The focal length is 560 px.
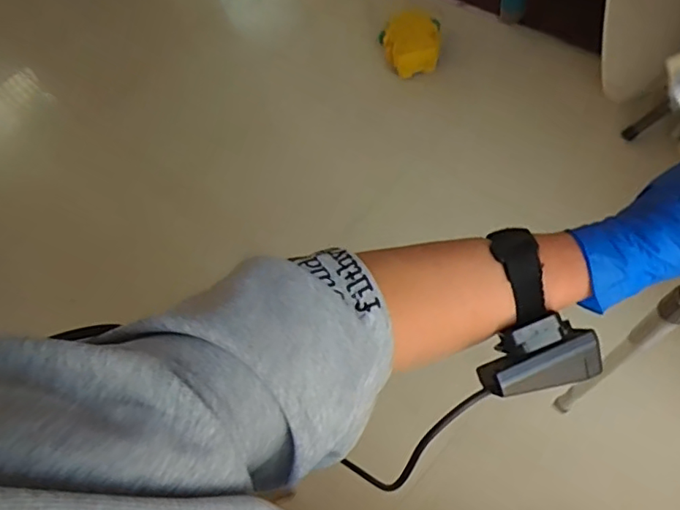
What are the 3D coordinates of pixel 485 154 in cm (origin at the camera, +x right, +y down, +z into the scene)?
(47.0, -32.4, 178.7)

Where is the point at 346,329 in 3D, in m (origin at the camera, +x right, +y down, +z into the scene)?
(0.003, 0.038, 0.282)

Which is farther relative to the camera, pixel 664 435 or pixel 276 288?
pixel 664 435

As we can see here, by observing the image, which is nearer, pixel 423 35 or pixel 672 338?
pixel 672 338

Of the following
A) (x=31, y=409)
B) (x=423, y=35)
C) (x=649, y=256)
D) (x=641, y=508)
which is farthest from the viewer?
(x=423, y=35)

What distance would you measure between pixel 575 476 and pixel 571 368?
0.847 meters

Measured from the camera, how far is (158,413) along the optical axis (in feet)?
0.676

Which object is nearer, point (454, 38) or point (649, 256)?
point (649, 256)

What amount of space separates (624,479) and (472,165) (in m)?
1.058

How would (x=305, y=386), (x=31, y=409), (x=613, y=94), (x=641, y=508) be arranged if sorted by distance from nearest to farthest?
(x=31, y=409) < (x=305, y=386) < (x=641, y=508) < (x=613, y=94)

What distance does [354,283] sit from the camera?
303mm

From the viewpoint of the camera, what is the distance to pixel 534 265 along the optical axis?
0.325m

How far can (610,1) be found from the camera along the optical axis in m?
1.294

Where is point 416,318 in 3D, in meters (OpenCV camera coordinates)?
(0.045, 0.037, 0.323)

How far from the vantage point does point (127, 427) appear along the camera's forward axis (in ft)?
0.646

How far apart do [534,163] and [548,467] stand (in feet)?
3.412

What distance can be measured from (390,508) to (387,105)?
1165 mm

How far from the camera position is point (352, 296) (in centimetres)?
30.0

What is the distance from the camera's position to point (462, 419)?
1.060 metres

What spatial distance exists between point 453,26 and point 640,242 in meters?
1.527

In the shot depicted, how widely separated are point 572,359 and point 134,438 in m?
0.246

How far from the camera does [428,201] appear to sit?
1791mm

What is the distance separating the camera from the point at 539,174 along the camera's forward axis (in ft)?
5.826
